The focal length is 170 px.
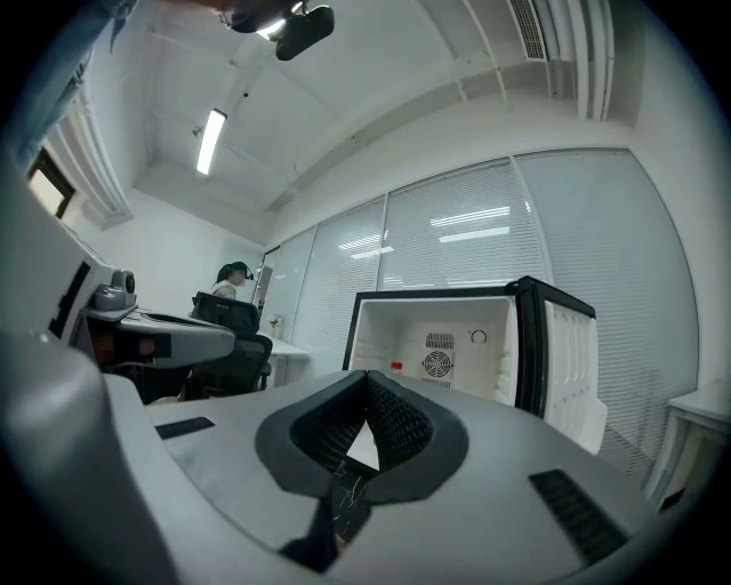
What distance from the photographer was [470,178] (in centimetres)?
104.1

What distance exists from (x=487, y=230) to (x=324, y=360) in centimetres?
158.5

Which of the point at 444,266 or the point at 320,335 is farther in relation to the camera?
the point at 320,335

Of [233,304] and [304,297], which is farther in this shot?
[304,297]

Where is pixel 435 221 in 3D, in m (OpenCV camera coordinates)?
(0.479, -0.465, 1.141)

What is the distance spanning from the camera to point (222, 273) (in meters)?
1.290

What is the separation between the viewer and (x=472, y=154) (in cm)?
104.6

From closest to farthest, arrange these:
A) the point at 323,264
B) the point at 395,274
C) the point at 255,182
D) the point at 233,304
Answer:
the point at 233,304, the point at 395,274, the point at 323,264, the point at 255,182

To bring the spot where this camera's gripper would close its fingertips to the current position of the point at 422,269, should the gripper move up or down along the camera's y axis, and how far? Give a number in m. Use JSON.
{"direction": "up", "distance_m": 0.167}

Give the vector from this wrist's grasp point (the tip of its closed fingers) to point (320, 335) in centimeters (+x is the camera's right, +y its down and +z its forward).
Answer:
(-44.8, 41.1, 144.0)

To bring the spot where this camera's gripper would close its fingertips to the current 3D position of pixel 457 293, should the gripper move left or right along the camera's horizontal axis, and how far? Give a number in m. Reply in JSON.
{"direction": "right", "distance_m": 0.199}

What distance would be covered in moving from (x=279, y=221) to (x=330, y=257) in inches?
89.09

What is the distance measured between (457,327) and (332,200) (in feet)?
6.972

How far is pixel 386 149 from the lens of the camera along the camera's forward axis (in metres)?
1.733

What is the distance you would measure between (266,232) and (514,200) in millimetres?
4044

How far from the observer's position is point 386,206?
4.831ft

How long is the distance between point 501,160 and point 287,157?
2.761 metres

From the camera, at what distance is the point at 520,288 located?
27.3 centimetres

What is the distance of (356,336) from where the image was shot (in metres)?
0.447

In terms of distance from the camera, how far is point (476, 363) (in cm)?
43.1

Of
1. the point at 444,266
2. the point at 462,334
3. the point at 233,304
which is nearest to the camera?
the point at 462,334

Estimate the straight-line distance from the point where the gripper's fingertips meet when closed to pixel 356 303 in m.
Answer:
0.388

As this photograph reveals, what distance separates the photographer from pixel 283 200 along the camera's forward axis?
3110 millimetres

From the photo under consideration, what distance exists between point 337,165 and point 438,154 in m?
1.719

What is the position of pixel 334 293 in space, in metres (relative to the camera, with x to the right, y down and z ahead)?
(-0.324, 0.066, 1.581)

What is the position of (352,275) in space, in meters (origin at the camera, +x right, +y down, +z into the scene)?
(-0.143, -0.089, 1.492)
